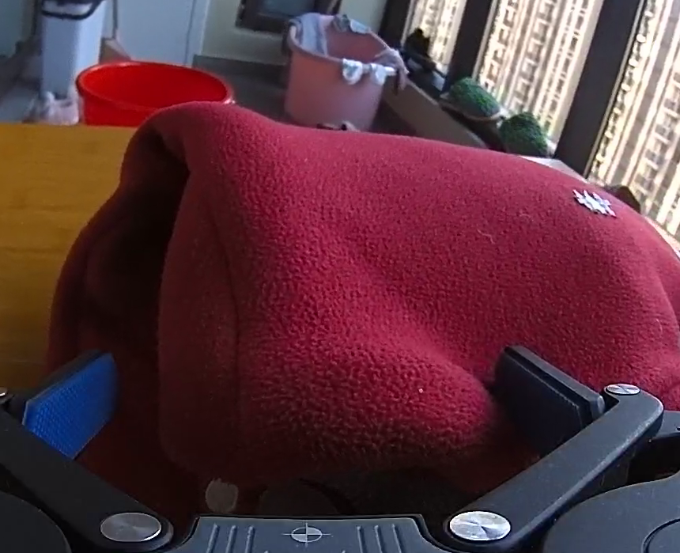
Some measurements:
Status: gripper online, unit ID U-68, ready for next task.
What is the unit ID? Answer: The unit ID is U-68.
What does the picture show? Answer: A dark red fleece item sits between a gripper's open jaws on a wooden surface, with buckets and tall windows behind it.
How far apart, point to point, are the red fleece garment at (x=382, y=276) and pixel (x=396, y=26)? Answer: About 9 ft.
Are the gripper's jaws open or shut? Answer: The jaws are open.
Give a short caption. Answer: Gripper reaching for red fleece
Hey, which is nearer the camera, pixel (x=20, y=13) or pixel (x=588, y=47)? Answer: Pixel (x=588, y=47).
Answer this for the image: pixel (x=206, y=54) closer to the camera than pixel (x=448, y=70)? (Y/N) Answer: N.
Out of the red fleece garment at (x=382, y=276) and the wooden table at (x=18, y=229), which is closer in? Answer: The red fleece garment.
